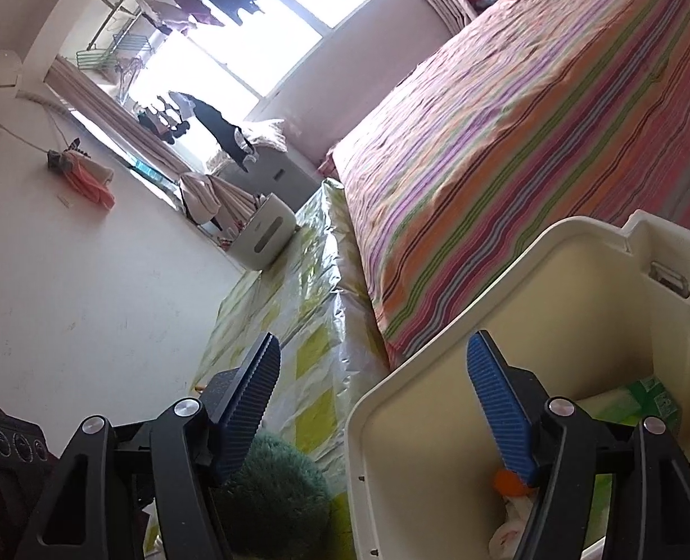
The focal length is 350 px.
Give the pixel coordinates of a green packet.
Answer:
[645, 397]

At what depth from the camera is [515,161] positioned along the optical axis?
0.32 meters

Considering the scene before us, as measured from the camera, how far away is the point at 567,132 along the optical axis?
0.30 m

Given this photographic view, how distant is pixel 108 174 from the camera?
121.8 cm

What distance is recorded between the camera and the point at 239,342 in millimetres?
677

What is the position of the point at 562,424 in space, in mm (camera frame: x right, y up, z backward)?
(49, -35, -64)

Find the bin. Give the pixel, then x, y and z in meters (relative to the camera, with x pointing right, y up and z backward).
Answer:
[444,419], at (0.067, -0.098, -0.219)

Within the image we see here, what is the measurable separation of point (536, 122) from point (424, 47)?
2.66 m

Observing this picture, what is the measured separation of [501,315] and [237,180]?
2.16 meters

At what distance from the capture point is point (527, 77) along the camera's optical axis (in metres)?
0.35

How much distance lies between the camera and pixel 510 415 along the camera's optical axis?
0.08 m

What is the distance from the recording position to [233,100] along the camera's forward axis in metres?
2.42

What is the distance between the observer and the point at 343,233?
65.5cm

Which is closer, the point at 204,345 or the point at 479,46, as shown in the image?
the point at 479,46

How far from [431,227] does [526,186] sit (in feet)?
0.38

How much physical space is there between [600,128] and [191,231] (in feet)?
5.99

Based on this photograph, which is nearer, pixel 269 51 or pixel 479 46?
pixel 479 46

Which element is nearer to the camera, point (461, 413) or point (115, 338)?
point (461, 413)

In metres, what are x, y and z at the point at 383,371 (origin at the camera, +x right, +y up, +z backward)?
(0.037, -0.091, -0.334)
